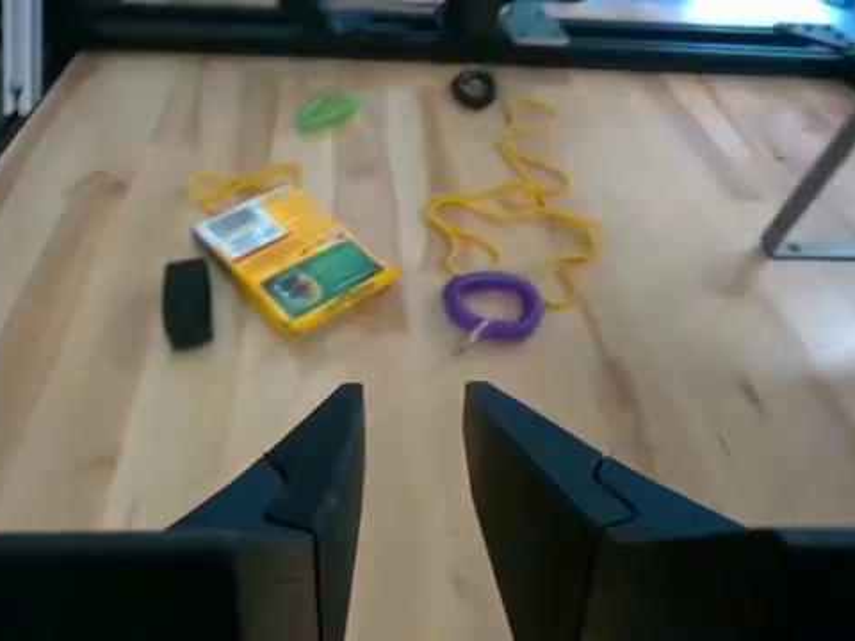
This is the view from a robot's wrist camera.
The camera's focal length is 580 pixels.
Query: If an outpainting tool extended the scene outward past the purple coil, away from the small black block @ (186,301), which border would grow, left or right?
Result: Right
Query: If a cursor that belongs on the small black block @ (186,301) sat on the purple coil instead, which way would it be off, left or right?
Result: Right
